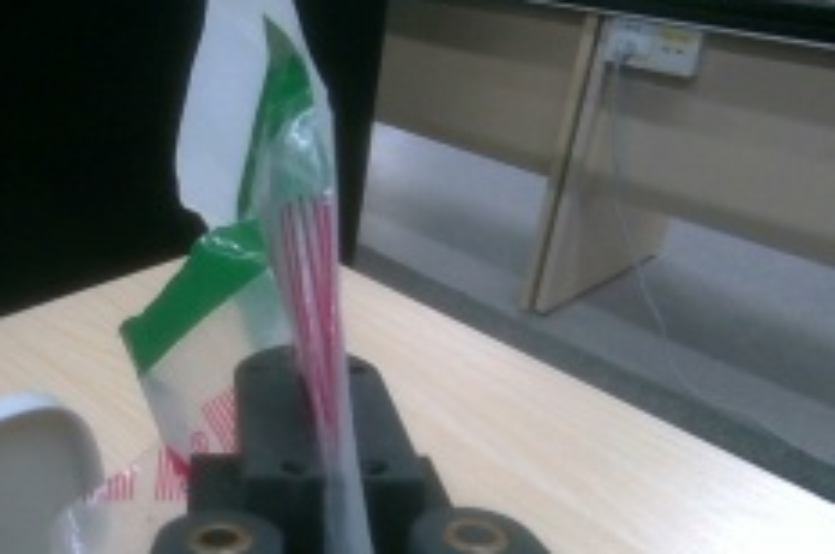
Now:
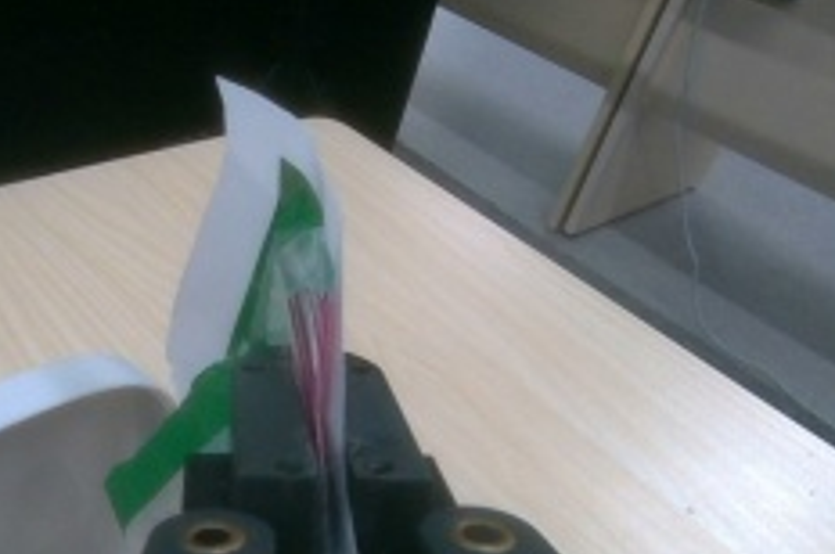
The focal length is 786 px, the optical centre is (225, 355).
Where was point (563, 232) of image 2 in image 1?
[535, 311]
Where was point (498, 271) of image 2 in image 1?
[419, 339]
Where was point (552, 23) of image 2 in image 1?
[487, 127]
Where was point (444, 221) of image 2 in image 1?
[371, 304]
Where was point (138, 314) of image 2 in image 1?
[109, 410]
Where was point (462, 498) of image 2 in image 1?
hidden
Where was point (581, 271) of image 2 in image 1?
[556, 345]
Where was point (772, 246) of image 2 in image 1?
[736, 299]
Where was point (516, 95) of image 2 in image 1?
[474, 193]
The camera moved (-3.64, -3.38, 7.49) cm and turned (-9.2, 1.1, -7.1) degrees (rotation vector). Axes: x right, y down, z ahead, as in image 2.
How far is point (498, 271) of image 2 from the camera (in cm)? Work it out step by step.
Match in image 1: (419, 339)
Lens distortion: small
Without the rotation = (419, 339) rotated by (9.2, -1.1, 7.1) degrees = (414, 236)
Disparity in x = 414 - 498 = -84 px
Pixels from centre = 414 - 225 = 189 px
Depth = (focal length · move right - pixels from centre · move ahead) / disparity = (786 · (-3.64) - 189 · 7.49) / (-84) = (-2861.04 - 1415.61) / (-84) = -4276.65 / (-84) = 50.9 cm
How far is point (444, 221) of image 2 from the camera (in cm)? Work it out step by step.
Match in image 1: (371, 304)
Lens distortion: small
Without the rotation = (371, 304) rotated by (9.2, -1.1, 7.1) degrees = (372, 194)
Disparity in x = 372 - 444 = -72 px
Pixels from centre = 372 - 225 = 147 px
Depth = (focal length · move right - pixels from centre · move ahead) / disparity = (786 · (-3.64) - 147 · 7.49) / (-72) = (-2861.04 - 1101.03) / (-72) = -3962.07 / (-72) = 55.0 cm
